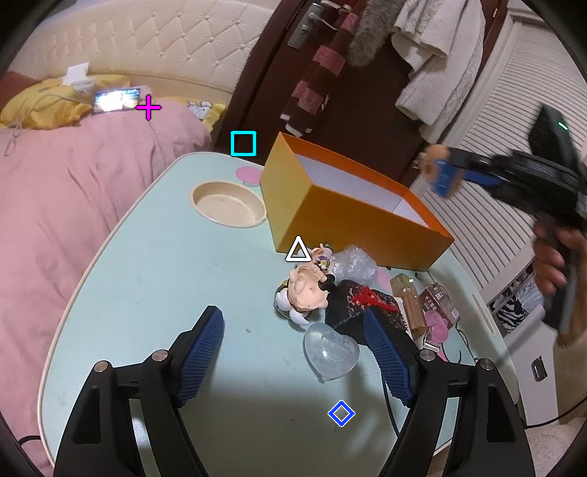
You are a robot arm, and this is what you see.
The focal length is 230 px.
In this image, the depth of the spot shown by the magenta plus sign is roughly 461 mm.
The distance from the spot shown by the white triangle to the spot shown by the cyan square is 687 mm.
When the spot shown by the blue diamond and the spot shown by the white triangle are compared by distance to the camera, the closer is the spot shown by the blue diamond.
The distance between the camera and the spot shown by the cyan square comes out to 736 mm.
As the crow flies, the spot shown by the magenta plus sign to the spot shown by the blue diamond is 768 mm.
